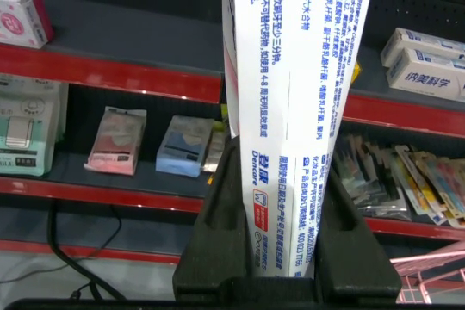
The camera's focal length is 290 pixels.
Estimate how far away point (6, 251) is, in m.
1.068
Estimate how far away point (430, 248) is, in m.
1.184
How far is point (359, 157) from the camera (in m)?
0.848
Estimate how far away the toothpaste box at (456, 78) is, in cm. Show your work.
Actual size ≈ 6.0 cm
Opposite edges: (452, 99), (460, 60)
Apparent size = √((460 − 452)² + (99 − 60)²) = 40 px
Depth = focal length × actual size ÷ apparent size = 290 × 6.0 ÷ 40 = 43.5 cm
